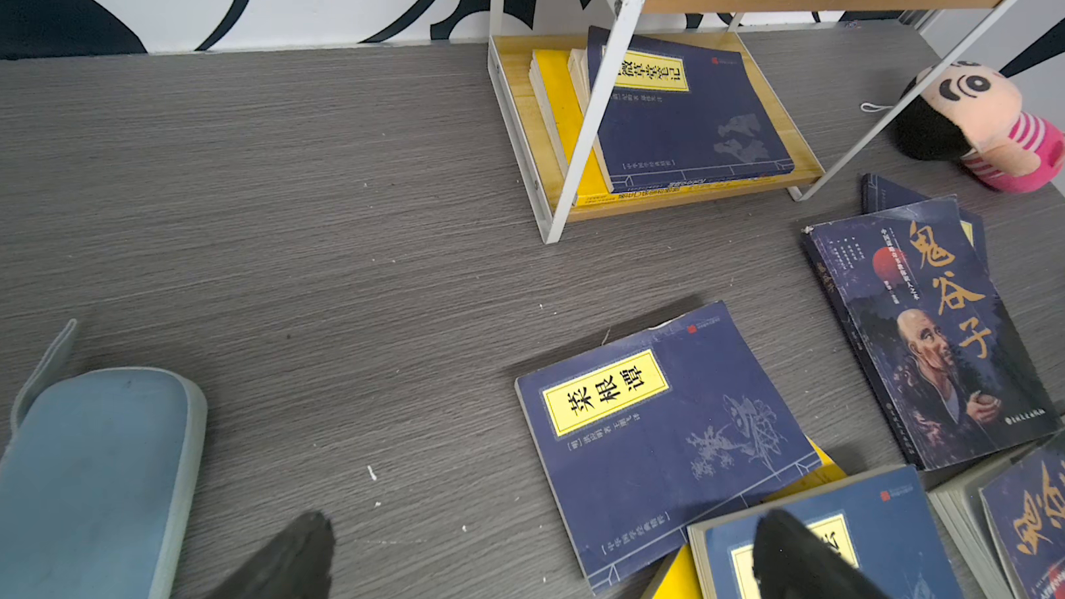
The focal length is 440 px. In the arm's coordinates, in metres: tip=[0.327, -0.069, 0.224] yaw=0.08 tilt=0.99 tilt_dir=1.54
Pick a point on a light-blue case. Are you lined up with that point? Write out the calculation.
Light-blue case: at (76, 510)
Spot straight below the gripper: (481, 552)
Offset right in the image ≈ -0.199 m
Offset up in the image ≈ 0.017 m
Image right, in the arm's axes = (cos(yaw), sin(yaw)) = (cos(0.08), sin(0.08)) = (0.997, 0.080)
Image up, in the arm's axes = (-sin(yaw), cos(yaw)) = (-0.080, 0.997)
Move = offset right · image right + offset up · image up = -0.199 · (0.997, 0.080) + 0.017 · (-0.080, 0.997) = (-0.200, 0.001) m
New position = tip + move = (0.327, -0.069) + (-0.200, 0.001) = (0.127, -0.068) m
Distance to move = √((-0.200)² + 0.001²) = 0.200 m
Lined up (within 0.02 m)? 0.200 ≥ 0.02, so no
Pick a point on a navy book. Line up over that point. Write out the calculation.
Navy book: at (685, 113)
Spot straight below the gripper: (481, 552)
Offset right in the image ≈ 0.158 m
Offset up in the image ≈ 0.316 m
Image right, in the arm's axes = (cos(yaw), sin(yaw)) = (cos(0.08), sin(0.08)) = (0.997, 0.080)
Image up, in the arm's axes = (-sin(yaw), cos(yaw)) = (-0.080, 0.997)
Move = offset right · image right + offset up · image up = 0.158 · (0.997, 0.080) + 0.316 · (-0.080, 0.997) = (0.132, 0.328) m
New position = tip + move = (0.327, -0.069) + (0.132, 0.328) = (0.459, 0.259) m
Distance to move = √(0.132² + 0.328²) = 0.354 m
Lined up already (within 0.02 m)? 0.354 ≥ 0.02, so no
